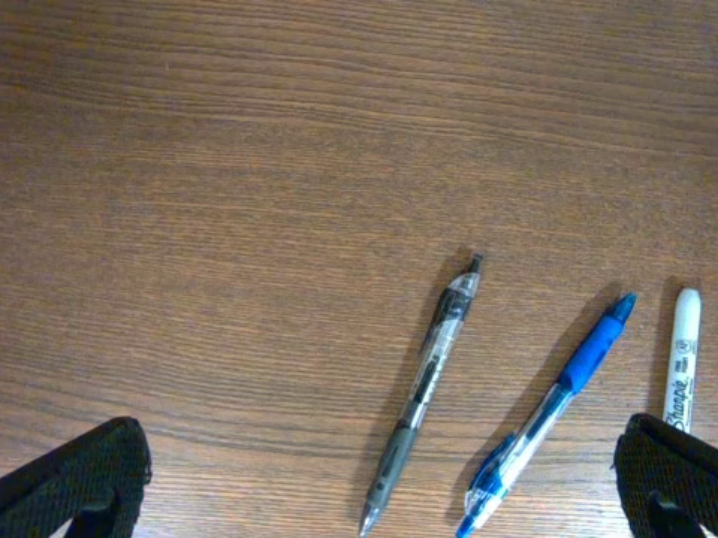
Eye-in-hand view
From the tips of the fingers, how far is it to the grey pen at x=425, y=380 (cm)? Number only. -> 13.7
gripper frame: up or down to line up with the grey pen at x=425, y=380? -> down
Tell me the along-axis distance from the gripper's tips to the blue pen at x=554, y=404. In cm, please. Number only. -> 10.9
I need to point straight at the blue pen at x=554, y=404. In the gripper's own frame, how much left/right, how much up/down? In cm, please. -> 7.9 to the right and 8.7 down
